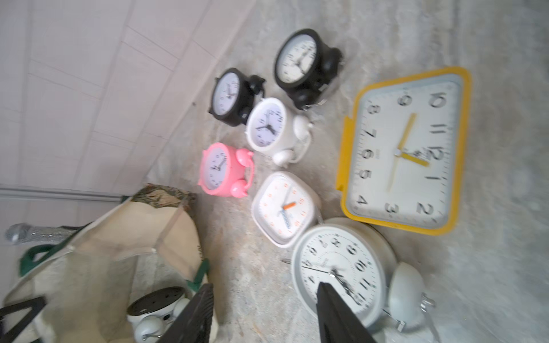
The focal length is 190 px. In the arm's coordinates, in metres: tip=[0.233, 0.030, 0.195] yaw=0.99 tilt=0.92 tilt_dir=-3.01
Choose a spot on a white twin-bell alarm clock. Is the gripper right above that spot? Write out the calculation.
White twin-bell alarm clock: pixel (157, 308)
Where the gripper would land: (358, 250)
Gap right in the picture ~ -0.385 m
Gap up in the picture ~ -0.143 m
Picture right, in the arm's axes = (cos(yaw), sin(yaw)) = (cos(0.99), sin(0.99)) = (0.549, 0.836)
Picture up, in the arm's axes = (-sin(yaw), cos(yaw)) = (-0.836, 0.549)
Move = gap right * picture right + gap up * picture up = -0.385 * (0.549, 0.836) + (-0.143) * (-0.836, 0.549) = (-0.092, -0.400) m
Target = tip + move = (0.233, 0.030) + (-0.092, -0.400) = (0.141, -0.370) m
Distance to move = sqrt((-0.092)**2 + (-0.400)**2) = 0.410 m
Lined up (within 0.02 m)? 0.410 >= 0.02, so no
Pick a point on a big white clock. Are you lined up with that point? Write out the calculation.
Big white clock: pixel (338, 273)
Where the gripper would land: (358, 250)
Gap right in the picture ~ -0.024 m
Gap up in the picture ~ -0.025 m
Picture right, in the arm's axes = (cos(yaw), sin(yaw)) = (cos(0.99), sin(0.99)) = (0.549, 0.836)
Picture up, in the arm's axes = (-sin(yaw), cos(yaw)) = (-0.836, 0.549)
Move = gap right * picture right + gap up * picture up = -0.024 * (0.549, 0.836) + (-0.025) * (-0.836, 0.549) = (0.008, -0.034) m
Target = tip + move = (0.233, 0.030) + (0.008, -0.034) = (0.241, -0.004) m
Distance to move = sqrt(0.008**2 + (-0.034)**2) = 0.035 m
Lined up (within 0.02 m)? 0.035 >= 0.02, so no
